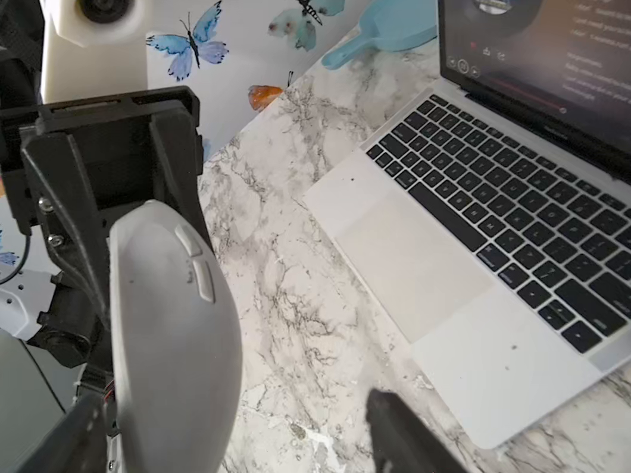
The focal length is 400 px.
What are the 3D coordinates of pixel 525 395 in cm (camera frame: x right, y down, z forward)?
(14.0, 10.0, 33.0)

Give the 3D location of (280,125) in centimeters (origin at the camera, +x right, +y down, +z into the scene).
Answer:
(-5.6, -16.5, 62.6)

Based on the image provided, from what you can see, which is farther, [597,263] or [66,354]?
[66,354]

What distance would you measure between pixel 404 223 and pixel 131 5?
1.162 ft

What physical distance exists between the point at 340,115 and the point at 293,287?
0.24 meters

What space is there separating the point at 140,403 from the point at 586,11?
376mm

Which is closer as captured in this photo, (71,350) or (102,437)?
(102,437)

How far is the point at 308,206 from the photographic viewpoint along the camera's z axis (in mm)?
510

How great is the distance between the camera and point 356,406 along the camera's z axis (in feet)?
1.26

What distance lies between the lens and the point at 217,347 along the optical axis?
11.7 cm

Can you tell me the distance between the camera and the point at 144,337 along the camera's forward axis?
10.4 centimetres

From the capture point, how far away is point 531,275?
0.37 m

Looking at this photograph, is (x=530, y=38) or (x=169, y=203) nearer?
(x=169, y=203)

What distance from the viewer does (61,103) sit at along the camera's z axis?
163 mm

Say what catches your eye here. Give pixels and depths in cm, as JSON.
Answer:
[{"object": "silver laptop", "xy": [519, 207], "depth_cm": 39.4}, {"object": "grey oval mouse", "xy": [174, 364], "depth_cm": 10.5}]

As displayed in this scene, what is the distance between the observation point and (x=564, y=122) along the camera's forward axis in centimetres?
39.2

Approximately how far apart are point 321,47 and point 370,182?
0.36m

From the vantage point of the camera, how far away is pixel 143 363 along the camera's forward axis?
0.10 metres
